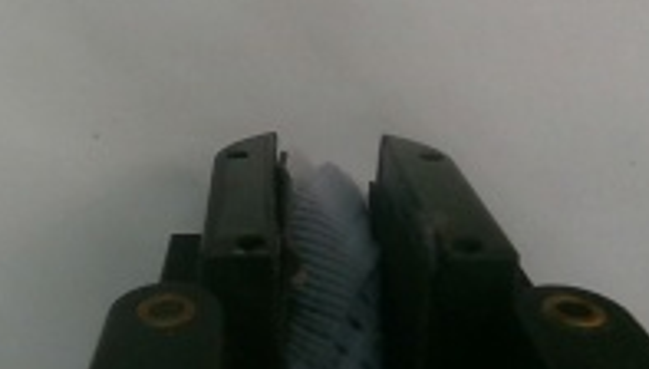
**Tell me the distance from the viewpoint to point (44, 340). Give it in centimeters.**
10.0

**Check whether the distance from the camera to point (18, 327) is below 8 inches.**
yep

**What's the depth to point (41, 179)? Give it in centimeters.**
10.6

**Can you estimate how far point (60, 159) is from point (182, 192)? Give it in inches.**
0.8

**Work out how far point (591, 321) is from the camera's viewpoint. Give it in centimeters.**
7.1

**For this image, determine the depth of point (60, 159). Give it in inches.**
4.2

